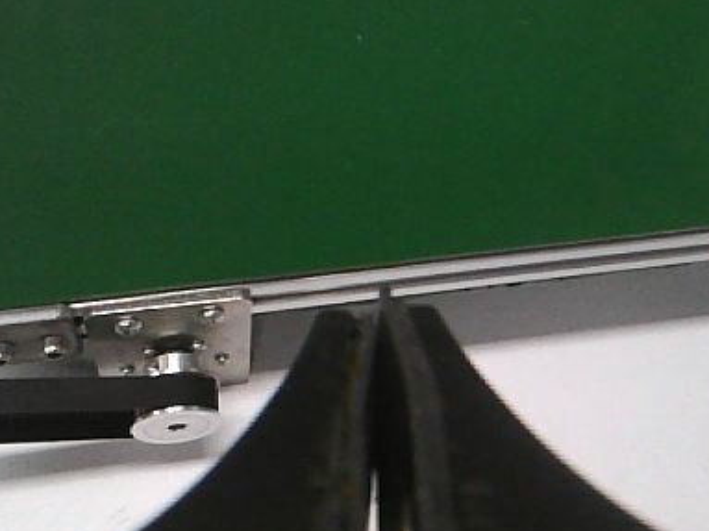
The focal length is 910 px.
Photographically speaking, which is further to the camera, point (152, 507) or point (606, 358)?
point (606, 358)

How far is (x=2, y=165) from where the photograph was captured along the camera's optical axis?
0.961 feet

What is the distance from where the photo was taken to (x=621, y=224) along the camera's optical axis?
0.983 ft

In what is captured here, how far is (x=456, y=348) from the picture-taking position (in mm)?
107

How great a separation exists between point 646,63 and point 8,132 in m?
0.229

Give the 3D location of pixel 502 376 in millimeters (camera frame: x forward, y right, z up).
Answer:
(348, 56, -41)

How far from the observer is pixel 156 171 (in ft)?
0.974

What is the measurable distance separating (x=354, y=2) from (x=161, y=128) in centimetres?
9.1

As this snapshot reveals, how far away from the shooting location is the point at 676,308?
1.202 ft

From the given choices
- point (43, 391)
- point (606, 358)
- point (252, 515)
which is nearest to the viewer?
point (252, 515)

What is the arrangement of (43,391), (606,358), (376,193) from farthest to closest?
(606,358) > (376,193) > (43,391)

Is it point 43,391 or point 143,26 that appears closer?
point 43,391

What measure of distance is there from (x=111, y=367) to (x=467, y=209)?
0.127 m

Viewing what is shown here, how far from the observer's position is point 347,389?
99mm

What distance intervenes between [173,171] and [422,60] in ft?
0.329

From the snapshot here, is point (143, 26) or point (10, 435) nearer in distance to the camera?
point (10, 435)

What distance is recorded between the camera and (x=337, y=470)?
0.082m

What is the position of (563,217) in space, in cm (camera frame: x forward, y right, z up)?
(29.9, 6.9, 1.6)

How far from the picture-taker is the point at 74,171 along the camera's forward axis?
294 mm

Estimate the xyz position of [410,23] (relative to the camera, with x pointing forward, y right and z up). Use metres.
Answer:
(0.336, 0.021, 0.092)

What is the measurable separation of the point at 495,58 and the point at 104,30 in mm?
143

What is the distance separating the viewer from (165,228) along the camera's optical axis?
0.287 m
